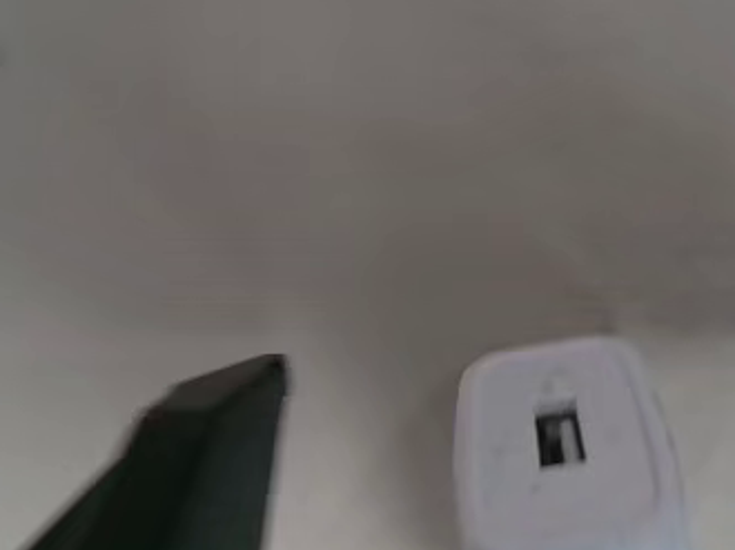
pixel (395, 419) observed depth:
113 millimetres.
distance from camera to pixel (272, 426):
98 millimetres.
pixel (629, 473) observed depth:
85 millimetres.
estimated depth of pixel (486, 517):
85 millimetres.
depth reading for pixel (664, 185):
98 millimetres.
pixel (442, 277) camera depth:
105 millimetres.
